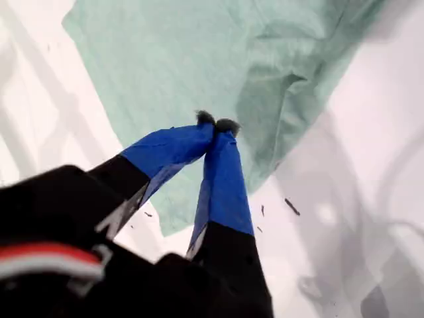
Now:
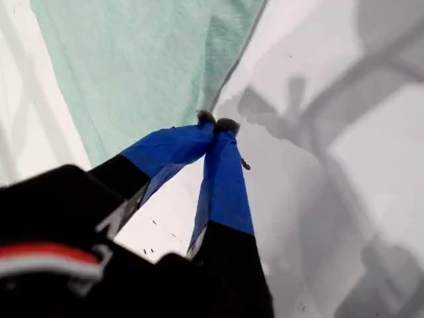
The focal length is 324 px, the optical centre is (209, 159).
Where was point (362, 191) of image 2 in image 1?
[392, 232]
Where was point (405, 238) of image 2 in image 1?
[418, 263]
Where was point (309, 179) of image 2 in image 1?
[354, 221]
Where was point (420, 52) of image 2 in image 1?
out of view
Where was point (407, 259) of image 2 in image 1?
[419, 276]
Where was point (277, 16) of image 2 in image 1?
[339, 110]
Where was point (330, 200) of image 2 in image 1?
[369, 236]
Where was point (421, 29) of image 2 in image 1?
out of view
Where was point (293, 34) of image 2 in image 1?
[350, 124]
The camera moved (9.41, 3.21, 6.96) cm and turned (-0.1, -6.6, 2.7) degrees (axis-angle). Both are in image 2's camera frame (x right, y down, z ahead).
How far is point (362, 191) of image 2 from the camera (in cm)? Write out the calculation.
Same point in image 1: (392, 232)
Lens distortion: small
Without the rotation = (392, 232) rotated by (0.1, 6.6, -2.7) degrees = (448, 227)
Shift in x = 448 − 362 = 86 px
Pixels from centre = 448 − 209 = 239 px
Depth = (focal length × move right − pixels from centre × move ahead) / shift = (324 × 9.41 − 239 × 6.96) / 86 = (3048.84 − 1663.44) / 86 = 1385.4 / 86 = 16.1 cm
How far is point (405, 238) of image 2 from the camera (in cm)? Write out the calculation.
Same point in image 1: (418, 263)
Lens distortion: small
Without the rotation = (418, 263) rotated by (0.1, 6.6, -2.7) degrees = (481, 260)
Shift in x = 481 − 405 = 76 px
Pixels from centre = 481 − 209 = 272 px
Depth = (focal length × move right − pixels from centre × move ahead) / shift = (324 × 9.41 − 272 × 6.96) / 76 = (3048.84 − 1893.12) / 76 = 1155.72 / 76 = 15.2 cm
